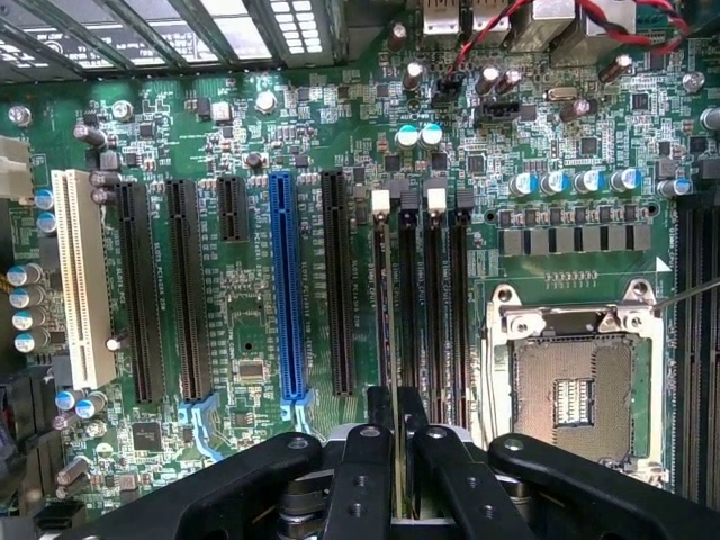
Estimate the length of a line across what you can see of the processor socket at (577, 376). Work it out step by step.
Physical size: about 8.0 cm
Edges: (476, 376), (664, 376)
Size in pixels = 664 - 476 = 188 px
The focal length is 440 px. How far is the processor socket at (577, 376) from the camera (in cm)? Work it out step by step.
Distance = focal length * physical size / size in pixels = 440 * 8.0 / 188 = 18.7 cm
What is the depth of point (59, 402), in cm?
18.0
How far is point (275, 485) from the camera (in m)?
0.095
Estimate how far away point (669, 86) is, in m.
0.176
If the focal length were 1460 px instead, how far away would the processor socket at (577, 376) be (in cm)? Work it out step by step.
Distance = focal length * physical size / size in pixels = 1460 * 8.0 / 188 = 62.1 cm
